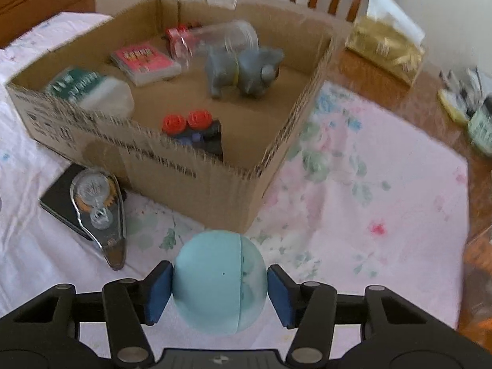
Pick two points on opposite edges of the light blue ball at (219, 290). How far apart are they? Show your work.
Real size: about 5.0 cm
Opposite edges: (218, 335), (221, 230)
Apparent size = sqrt((221 - 218)^2 + (335 - 230)^2) = 105 px
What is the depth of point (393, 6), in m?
0.312
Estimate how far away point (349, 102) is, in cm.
32.7
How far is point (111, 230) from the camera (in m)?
0.200
